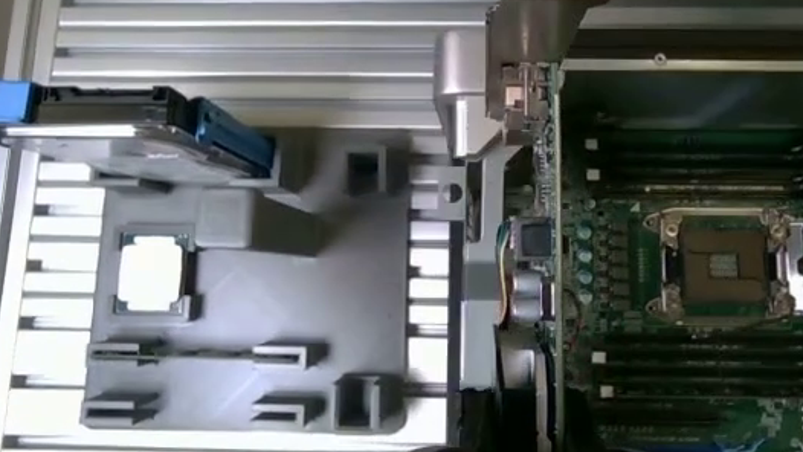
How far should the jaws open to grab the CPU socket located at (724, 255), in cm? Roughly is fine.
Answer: 8
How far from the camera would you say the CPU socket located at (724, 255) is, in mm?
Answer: 395
